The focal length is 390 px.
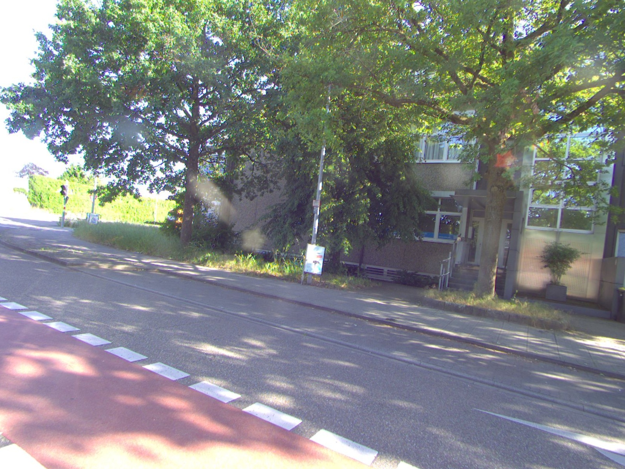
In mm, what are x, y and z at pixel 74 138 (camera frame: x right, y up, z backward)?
(-9767, 3803, -15562)

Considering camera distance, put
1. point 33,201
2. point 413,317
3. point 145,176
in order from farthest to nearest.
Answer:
point 33,201
point 145,176
point 413,317

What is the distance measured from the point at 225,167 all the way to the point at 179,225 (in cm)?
413

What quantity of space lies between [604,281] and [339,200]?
10.6 m

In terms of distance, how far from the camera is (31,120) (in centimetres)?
1354

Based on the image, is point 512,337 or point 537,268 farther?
point 537,268

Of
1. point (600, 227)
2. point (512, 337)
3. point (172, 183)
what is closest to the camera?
point (512, 337)

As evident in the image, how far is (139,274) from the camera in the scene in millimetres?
10964

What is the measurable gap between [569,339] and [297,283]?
713 cm

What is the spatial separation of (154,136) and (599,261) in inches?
726

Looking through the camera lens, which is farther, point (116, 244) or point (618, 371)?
point (116, 244)

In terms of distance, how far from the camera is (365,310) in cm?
908

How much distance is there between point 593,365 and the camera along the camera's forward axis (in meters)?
6.71

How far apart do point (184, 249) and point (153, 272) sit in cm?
416

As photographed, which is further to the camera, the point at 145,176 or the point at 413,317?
the point at 145,176

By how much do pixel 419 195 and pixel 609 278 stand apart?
26.3 ft

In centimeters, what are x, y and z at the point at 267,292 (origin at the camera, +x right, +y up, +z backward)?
(-117, -146, -990)

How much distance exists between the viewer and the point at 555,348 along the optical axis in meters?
7.48

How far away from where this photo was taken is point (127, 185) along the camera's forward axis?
19.1m

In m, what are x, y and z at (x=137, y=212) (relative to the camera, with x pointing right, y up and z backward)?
(-34.58, 4.23, -75.14)

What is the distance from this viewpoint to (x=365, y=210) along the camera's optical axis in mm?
13723

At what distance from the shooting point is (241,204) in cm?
2511

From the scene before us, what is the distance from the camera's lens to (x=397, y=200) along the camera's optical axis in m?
14.6
